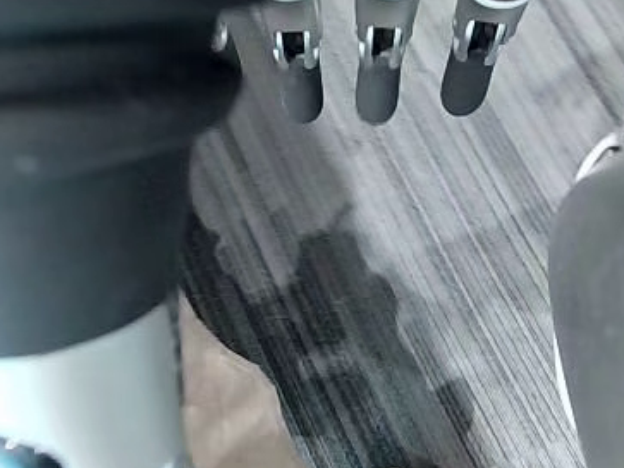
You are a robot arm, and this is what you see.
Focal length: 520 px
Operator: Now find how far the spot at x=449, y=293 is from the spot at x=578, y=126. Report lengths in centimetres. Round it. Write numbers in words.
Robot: twenty-three centimetres
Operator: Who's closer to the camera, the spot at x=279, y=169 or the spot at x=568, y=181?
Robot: the spot at x=568, y=181
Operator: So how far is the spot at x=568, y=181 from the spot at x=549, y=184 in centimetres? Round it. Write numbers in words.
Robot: two centimetres
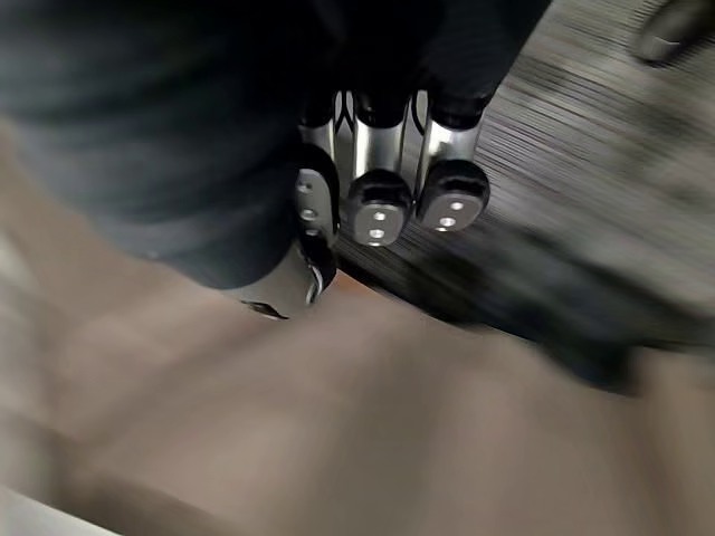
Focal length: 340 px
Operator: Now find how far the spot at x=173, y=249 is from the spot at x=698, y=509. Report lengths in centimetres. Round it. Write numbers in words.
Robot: thirty-five centimetres
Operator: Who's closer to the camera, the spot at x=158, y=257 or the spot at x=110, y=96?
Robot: the spot at x=110, y=96
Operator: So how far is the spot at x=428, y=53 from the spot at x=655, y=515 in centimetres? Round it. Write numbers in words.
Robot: thirty-two centimetres
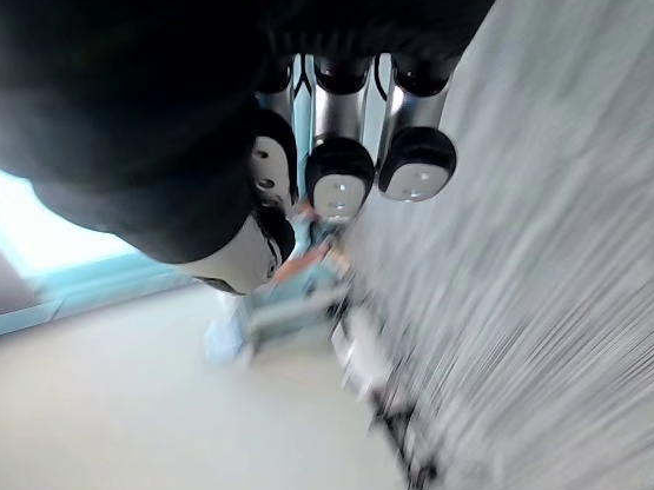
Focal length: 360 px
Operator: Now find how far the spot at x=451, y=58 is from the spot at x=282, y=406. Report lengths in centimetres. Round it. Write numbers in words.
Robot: one hundred seventy-one centimetres
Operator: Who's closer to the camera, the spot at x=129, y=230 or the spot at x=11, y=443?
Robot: the spot at x=129, y=230
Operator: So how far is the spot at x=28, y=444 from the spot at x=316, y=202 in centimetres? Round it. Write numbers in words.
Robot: two hundred five centimetres
